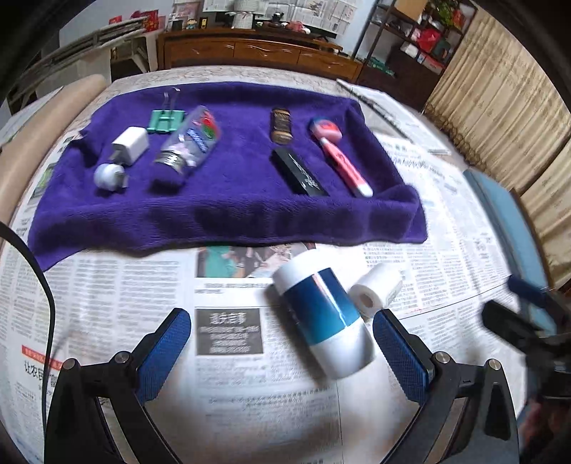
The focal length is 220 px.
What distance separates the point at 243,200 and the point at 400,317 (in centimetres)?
15.0

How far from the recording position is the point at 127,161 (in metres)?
0.16

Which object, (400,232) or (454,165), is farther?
(454,165)

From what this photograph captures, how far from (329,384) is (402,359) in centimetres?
6.7

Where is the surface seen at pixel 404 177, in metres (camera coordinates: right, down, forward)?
(0.167, -0.097, 0.255)

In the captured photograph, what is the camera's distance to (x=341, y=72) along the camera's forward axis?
4.923 feet

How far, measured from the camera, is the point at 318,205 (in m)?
0.14

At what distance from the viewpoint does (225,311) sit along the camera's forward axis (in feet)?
0.43

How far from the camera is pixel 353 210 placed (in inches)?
5.88

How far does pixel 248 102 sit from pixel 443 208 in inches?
11.87

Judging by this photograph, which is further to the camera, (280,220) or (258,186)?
(258,186)

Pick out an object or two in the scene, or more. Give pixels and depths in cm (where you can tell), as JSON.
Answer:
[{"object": "small white roll", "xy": [375, 294], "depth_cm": 12.9}, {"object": "black case", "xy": [299, 172], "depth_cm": 18.2}, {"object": "clear bottle", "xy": [187, 142]}, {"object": "purple towel", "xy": [231, 200], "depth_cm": 12.7}, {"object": "brown tube", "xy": [281, 124], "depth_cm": 21.9}, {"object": "blue-and-white canister", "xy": [323, 314], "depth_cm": 11.1}]

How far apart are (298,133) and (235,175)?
103 millimetres

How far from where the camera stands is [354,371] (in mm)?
104

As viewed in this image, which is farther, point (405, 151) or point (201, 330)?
point (405, 151)

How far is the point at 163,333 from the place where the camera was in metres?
0.08

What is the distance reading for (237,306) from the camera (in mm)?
135

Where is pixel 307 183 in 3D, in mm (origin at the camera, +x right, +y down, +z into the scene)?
(22, -55, 178)
